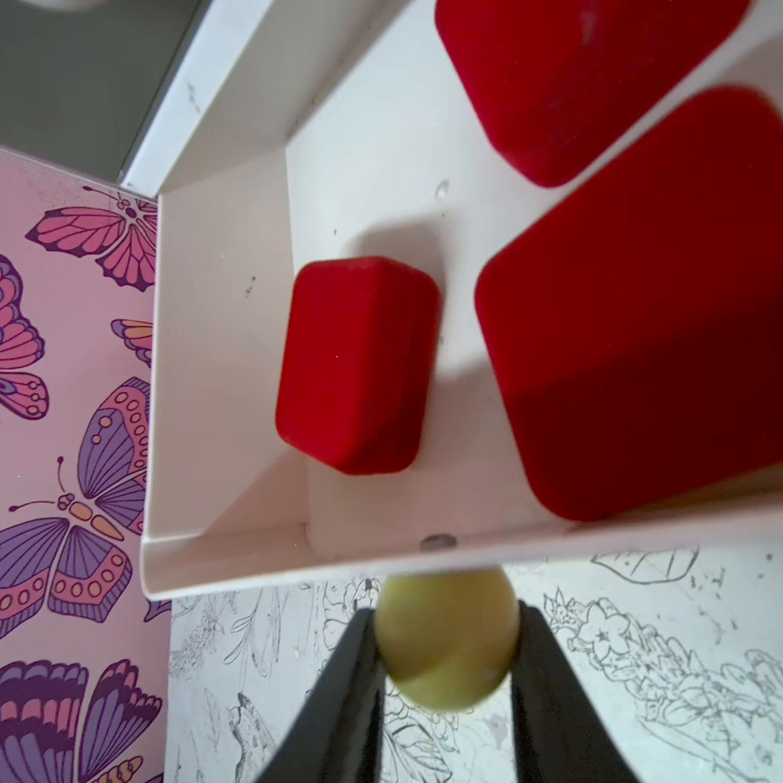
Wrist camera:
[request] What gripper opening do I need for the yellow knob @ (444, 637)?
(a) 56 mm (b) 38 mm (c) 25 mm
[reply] c
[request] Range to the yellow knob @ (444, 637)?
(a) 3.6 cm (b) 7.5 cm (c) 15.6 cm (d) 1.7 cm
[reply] b
